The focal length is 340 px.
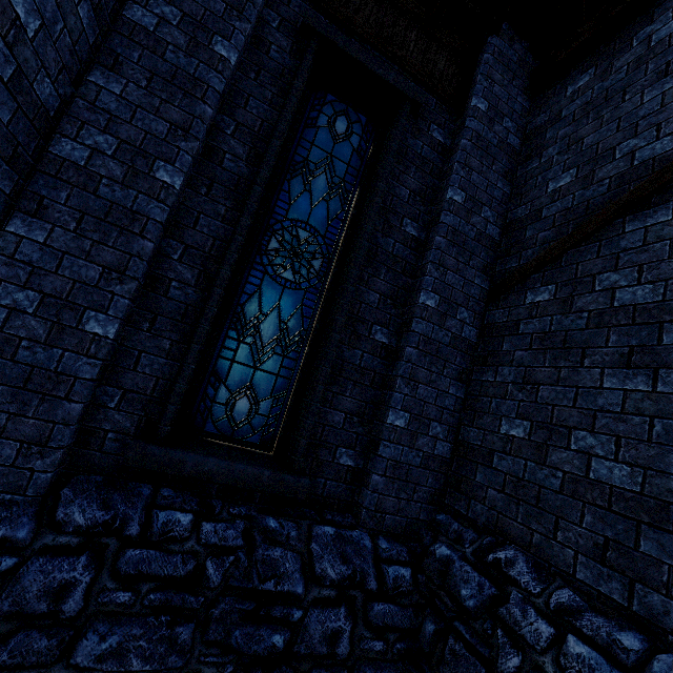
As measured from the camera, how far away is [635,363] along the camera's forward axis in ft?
9.18

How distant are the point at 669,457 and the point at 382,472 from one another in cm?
238

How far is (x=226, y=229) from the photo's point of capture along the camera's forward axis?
355cm

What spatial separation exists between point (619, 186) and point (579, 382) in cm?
209

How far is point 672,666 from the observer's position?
75.1 inches

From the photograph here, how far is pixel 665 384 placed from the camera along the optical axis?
2.58 meters

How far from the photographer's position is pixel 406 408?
3.89 metres

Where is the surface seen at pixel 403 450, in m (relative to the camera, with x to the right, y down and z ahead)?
(0.76, 1.30, 3.84)

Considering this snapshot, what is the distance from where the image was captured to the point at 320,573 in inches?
123

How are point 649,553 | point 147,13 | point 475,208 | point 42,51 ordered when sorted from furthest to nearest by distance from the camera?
point 475,208 > point 147,13 > point 42,51 > point 649,553

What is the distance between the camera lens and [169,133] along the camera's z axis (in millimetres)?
3139

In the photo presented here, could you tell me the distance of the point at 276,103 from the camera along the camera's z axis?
3.86 m

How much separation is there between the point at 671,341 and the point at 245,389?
387cm

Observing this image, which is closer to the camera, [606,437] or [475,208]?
[606,437]

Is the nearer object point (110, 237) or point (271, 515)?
point (110, 237)

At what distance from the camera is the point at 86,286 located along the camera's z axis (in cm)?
281

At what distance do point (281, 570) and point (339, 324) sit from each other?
2441 millimetres

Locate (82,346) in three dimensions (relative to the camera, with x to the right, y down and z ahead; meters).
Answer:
(-2.09, 0.08, 2.77)

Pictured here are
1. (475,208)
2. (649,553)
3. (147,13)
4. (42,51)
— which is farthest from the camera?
(475,208)

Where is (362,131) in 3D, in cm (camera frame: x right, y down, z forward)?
(35, -280, 461)

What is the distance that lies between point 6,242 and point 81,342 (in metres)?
0.93

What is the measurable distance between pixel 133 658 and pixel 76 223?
334cm

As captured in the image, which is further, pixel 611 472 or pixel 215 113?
pixel 215 113
